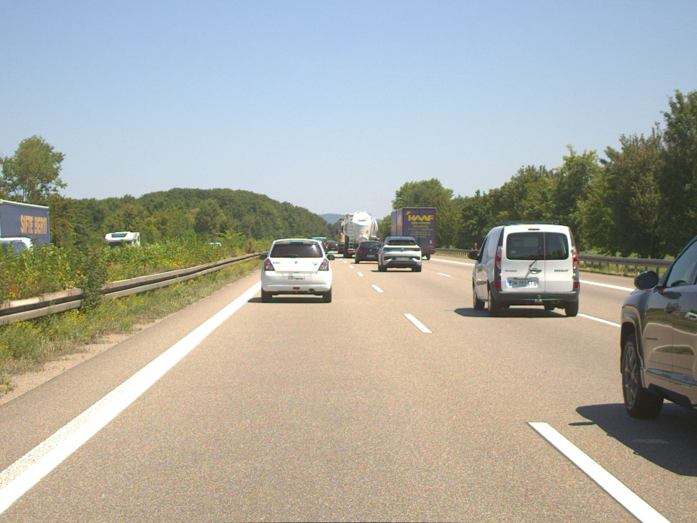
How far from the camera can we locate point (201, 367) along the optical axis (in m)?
17.6

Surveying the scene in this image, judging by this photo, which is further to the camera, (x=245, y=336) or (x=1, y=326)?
(x=245, y=336)

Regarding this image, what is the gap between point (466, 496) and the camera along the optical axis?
29.1ft

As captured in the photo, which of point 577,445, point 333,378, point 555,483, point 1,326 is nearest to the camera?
point 555,483

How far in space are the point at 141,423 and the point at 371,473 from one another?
3199 millimetres

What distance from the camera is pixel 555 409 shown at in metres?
13.4

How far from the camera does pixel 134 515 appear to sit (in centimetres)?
821

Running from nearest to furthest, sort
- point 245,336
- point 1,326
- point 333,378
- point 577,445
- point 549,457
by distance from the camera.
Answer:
point 549,457 < point 577,445 < point 333,378 < point 1,326 < point 245,336

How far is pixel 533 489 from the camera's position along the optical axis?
9.17m

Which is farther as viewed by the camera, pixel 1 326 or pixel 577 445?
pixel 1 326

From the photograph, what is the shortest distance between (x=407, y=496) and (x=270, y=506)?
2.78 ft

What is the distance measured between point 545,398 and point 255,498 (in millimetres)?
6178

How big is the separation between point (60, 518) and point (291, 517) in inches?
49.5

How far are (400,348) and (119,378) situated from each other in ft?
18.4

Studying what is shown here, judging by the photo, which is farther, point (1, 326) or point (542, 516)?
point (1, 326)

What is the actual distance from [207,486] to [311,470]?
911 millimetres

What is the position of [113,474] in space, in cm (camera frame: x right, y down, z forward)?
(-152, 137, 963)

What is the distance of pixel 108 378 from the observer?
16.0 metres

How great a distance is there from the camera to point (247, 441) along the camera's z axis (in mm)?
11212

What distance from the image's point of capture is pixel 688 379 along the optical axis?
11398mm

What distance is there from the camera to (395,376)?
1663 cm

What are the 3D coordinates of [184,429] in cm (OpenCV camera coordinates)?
(-132, 134, 1198)

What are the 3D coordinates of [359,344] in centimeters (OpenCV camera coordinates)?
(16, 118, 2150)
